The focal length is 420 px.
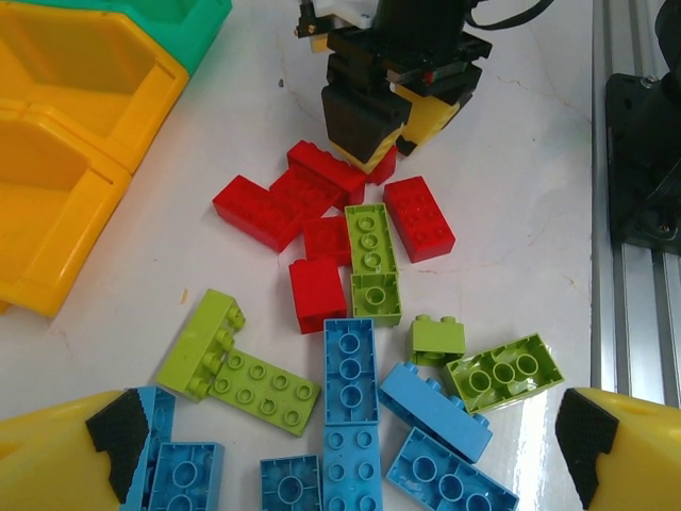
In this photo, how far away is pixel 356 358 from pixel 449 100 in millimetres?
196

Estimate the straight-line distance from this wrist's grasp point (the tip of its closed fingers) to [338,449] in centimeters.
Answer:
15.6

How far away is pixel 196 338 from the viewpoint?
25.3 centimetres

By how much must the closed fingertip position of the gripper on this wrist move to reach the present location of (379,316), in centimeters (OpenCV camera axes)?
(2.3, 0.5, 17.4)

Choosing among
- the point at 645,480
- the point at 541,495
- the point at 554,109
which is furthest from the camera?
the point at 554,109

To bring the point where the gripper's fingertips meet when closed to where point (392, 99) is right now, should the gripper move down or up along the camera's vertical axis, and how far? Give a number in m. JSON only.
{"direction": "up", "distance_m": 0.134}

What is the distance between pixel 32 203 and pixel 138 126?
0.358ft

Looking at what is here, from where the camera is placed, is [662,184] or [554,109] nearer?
[662,184]

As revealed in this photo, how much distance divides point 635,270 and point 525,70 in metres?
0.23

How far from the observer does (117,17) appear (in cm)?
34.1

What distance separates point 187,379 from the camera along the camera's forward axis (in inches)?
9.48

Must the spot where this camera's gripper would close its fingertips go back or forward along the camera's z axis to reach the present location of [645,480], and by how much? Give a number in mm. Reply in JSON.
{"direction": "back", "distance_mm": 26}

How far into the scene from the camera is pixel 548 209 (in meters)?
0.34

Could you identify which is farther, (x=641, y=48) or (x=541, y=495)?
(x=641, y=48)

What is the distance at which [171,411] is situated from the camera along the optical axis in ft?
0.85

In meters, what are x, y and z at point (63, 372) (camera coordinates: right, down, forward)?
(-0.184, 0.077, 0.274)

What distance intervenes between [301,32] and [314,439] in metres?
0.29

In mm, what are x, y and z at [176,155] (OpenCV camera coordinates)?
(-146, -88, 370)

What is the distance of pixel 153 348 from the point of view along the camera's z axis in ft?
0.93

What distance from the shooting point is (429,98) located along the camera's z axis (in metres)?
0.32

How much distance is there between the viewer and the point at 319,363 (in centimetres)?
27.6

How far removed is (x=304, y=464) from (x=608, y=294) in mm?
242

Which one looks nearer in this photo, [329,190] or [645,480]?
[645,480]

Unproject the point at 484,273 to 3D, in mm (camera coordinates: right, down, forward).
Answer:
(106, 13, 309)

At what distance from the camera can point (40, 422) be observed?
0.07m

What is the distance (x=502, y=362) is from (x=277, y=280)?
16.2 centimetres

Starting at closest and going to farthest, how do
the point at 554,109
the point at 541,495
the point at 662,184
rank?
the point at 541,495
the point at 662,184
the point at 554,109
